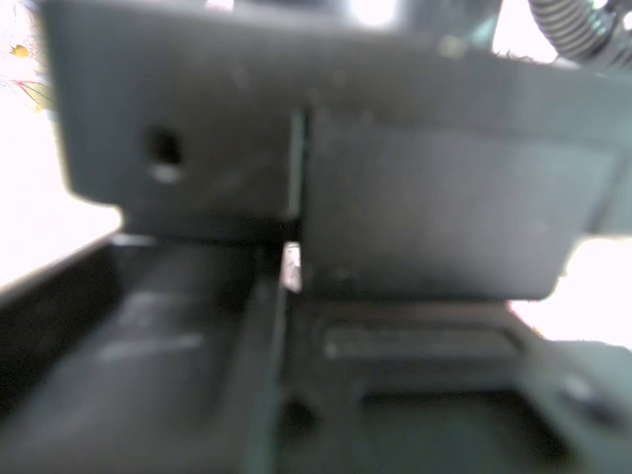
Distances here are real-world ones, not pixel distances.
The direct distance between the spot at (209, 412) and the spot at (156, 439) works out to 8 mm.
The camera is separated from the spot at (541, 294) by 41 mm.
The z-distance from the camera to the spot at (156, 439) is 32 mm.
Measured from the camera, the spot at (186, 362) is 40 mm away.
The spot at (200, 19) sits 24 mm from the camera.
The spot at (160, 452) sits 31 mm from the camera.
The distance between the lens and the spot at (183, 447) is 30 mm.
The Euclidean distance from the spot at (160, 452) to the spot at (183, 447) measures 3 mm.
